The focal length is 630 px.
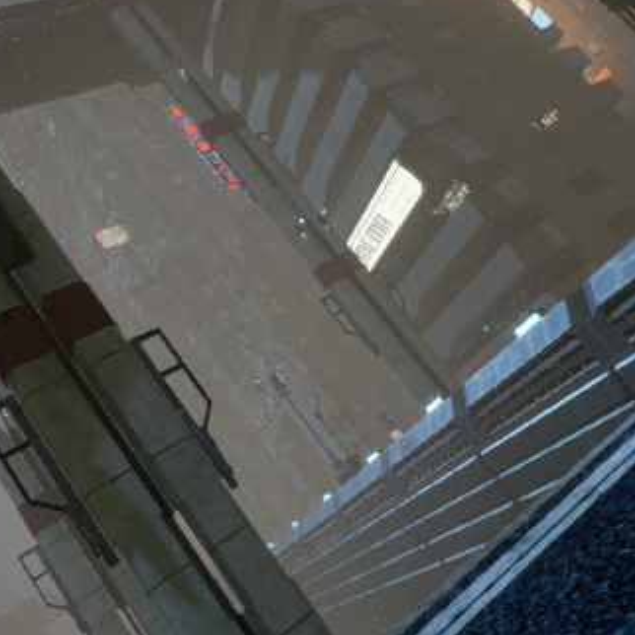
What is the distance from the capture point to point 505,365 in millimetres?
20022

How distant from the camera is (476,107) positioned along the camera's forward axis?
122 ft

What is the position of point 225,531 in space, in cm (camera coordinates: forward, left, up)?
(998, 154, -359)

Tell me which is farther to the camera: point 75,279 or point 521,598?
point 75,279

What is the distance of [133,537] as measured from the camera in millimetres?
9416

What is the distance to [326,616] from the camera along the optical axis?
36.0 metres

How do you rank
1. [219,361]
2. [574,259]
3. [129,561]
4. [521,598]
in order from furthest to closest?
[219,361]
[574,259]
[129,561]
[521,598]

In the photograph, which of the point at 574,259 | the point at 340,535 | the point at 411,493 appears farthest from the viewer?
the point at 574,259

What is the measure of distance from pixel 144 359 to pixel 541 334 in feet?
39.2

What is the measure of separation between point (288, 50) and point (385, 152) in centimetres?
852

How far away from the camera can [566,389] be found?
60.0 ft

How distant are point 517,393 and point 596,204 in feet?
64.8

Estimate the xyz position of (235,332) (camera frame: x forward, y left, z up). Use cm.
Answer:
(5870, 783, -172)

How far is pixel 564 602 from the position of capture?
2.64 metres

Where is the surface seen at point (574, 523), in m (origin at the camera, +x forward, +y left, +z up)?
(3.78, -1.52, -1.25)

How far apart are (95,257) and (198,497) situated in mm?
67510

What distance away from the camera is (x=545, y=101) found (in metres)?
39.7

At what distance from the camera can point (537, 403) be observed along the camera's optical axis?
757 inches

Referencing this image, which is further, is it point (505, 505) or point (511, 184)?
point (511, 184)

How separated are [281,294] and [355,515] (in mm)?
35579

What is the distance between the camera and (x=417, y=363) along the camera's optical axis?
2756cm

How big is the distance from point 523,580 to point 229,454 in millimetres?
67172
